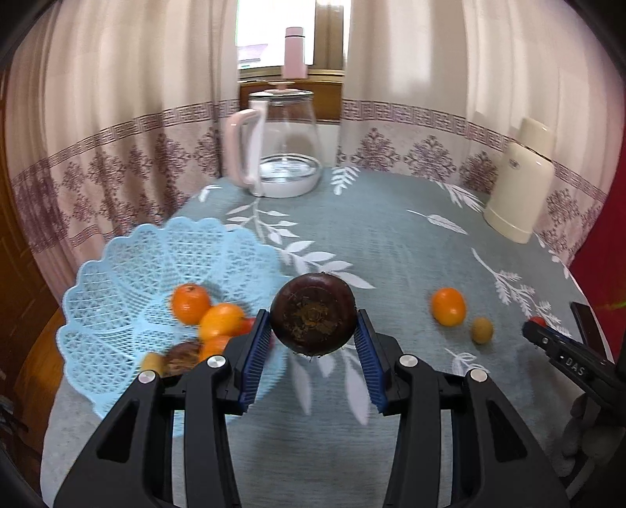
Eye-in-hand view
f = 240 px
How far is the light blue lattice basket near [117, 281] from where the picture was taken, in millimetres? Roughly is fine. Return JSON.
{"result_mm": 191}
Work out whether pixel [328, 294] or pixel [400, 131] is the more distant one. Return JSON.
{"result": "pixel [400, 131]"}
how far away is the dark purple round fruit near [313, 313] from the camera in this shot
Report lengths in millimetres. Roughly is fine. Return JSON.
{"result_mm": 109}
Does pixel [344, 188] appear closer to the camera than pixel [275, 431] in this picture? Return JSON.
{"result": false}
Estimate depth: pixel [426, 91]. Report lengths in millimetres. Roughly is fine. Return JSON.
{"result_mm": 436}
